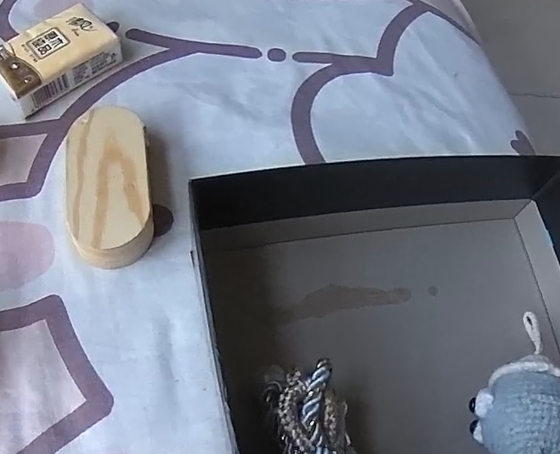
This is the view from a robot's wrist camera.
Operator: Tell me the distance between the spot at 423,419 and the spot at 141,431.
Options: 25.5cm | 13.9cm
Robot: 13.9cm
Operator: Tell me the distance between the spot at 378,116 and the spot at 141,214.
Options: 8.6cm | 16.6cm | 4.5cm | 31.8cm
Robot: 16.6cm
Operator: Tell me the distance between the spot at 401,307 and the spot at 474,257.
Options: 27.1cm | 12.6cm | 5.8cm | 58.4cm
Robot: 5.8cm
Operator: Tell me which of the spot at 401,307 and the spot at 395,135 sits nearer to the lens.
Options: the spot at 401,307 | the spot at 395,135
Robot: the spot at 401,307
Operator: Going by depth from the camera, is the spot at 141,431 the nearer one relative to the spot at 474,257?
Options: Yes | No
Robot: Yes
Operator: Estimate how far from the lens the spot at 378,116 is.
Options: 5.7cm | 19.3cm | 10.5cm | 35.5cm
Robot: 35.5cm
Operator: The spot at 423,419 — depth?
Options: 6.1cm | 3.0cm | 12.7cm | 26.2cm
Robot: 26.2cm
